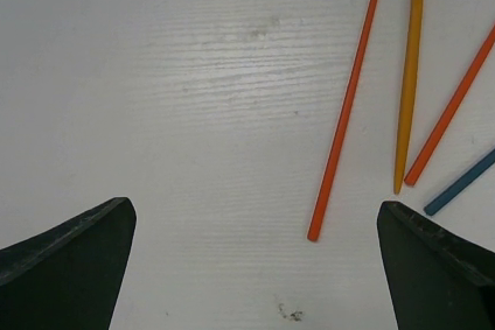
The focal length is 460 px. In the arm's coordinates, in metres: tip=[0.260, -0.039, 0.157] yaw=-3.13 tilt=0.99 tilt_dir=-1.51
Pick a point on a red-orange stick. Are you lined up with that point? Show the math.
Red-orange stick: at (321, 202)
Spot straight below the gripper: (282, 207)
Offset right in the image ≈ 0.024 m
Offset up in the image ≈ 0.003 m
Image right, in the arm's axes = (cos(yaw), sin(yaw)) = (cos(-3.13), sin(-3.13)) = (-1.000, -0.012)
Image up, in the arm's axes = (-sin(yaw), cos(yaw)) = (0.012, -1.000)
Move = offset right × image right + offset up × image up = 0.024 × (-1.000, -0.012) + 0.003 × (0.012, -1.000) = (-0.024, -0.003) m
New position = tip + move = (0.260, -0.039) + (-0.024, -0.003) = (0.236, -0.042) m
Length of the move = √((-0.024)² + (-0.003)²) = 0.024 m
Lined up (within 0.02 m)? 0.024 ≥ 0.02, so no
